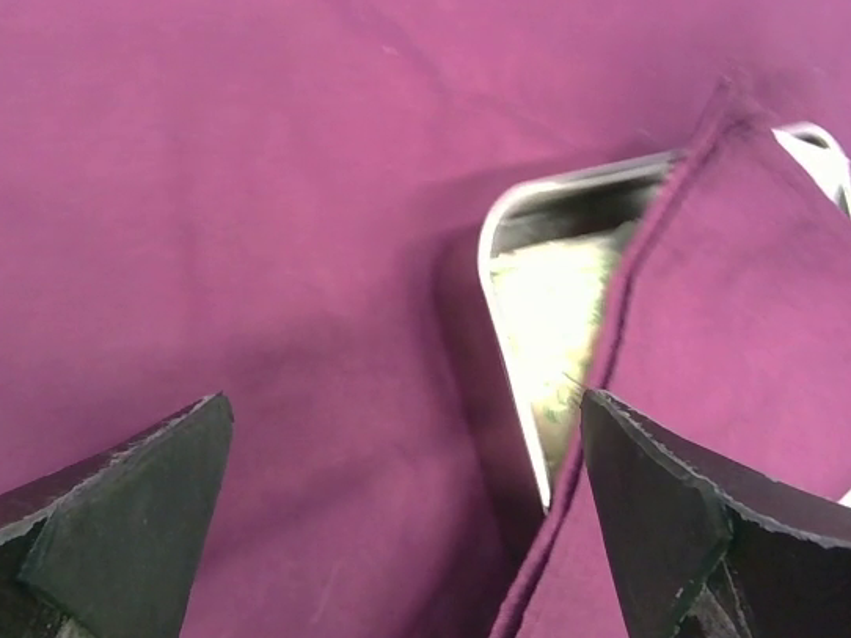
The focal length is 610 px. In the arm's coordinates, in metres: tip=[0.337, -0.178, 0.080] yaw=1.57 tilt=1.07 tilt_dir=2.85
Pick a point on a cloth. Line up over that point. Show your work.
Cloth: pixel (215, 134)
Where the gripper would land: (321, 399)
Gap right in the image ≈ -0.040 m
Gap up in the image ≈ 0.084 m
Image right, in the arm's axes = (cos(yaw), sin(yaw)) = (cos(1.57), sin(1.57)) = (0.001, 1.000)
Image up, in the arm's axes = (-sin(yaw), cos(yaw)) = (-1.000, 0.001)
Move = gap right × image right + gap up × image up = -0.040 × (0.001, 1.000) + 0.084 × (-1.000, 0.001) = (-0.084, -0.040) m
New position = tip + move = (0.337, -0.178) + (-0.084, -0.040) = (0.253, -0.218) m
Distance to move = √((-0.084)² + (-0.040)²) = 0.093 m
Lined up to begin with (within 0.02 m)? 0.093 ≥ 0.02, so no
